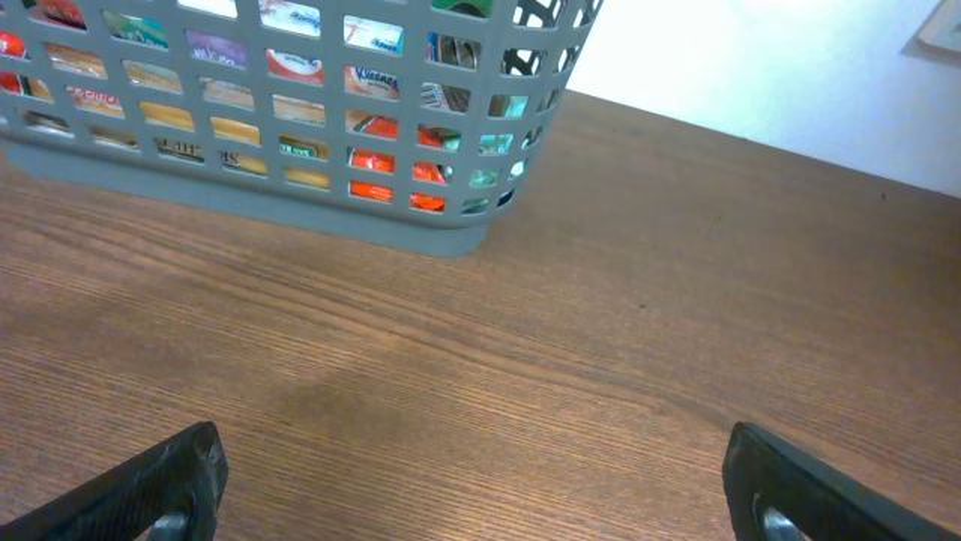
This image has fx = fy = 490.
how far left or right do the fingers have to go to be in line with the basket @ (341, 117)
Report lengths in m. 0.071 metres left
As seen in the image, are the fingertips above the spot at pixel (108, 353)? no
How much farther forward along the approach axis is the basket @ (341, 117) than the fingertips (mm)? 188 millimetres
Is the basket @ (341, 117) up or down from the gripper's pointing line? up
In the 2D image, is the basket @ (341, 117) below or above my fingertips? above
